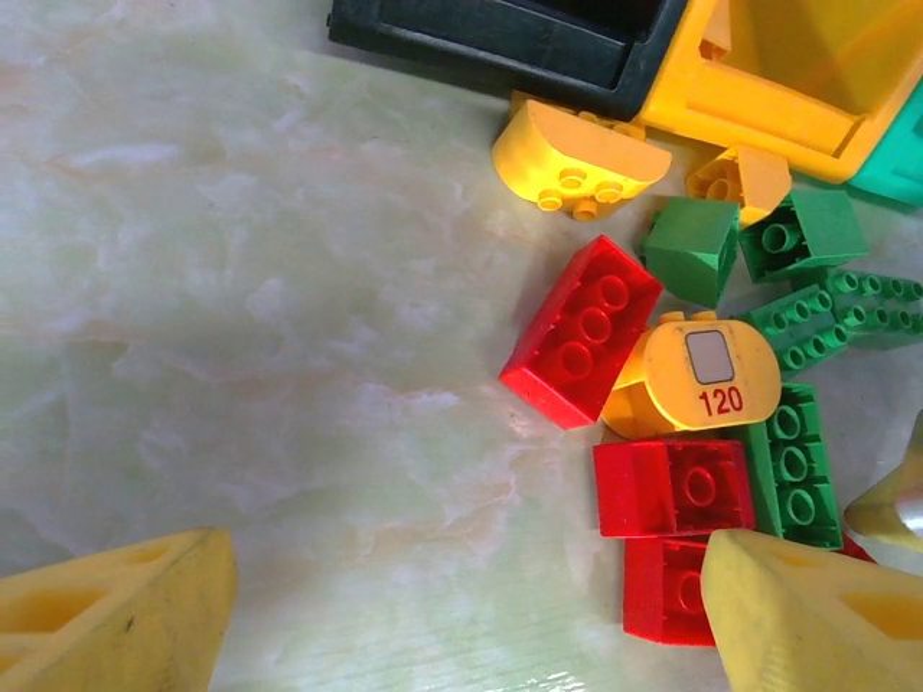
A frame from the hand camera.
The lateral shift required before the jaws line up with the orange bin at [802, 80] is 0.165 m to the right.
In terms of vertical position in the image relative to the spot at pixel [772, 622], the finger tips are further up.
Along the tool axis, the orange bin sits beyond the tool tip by 0.245 m.
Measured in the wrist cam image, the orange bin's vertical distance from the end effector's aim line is 0.052 m up.
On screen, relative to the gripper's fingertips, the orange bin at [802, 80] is higher.
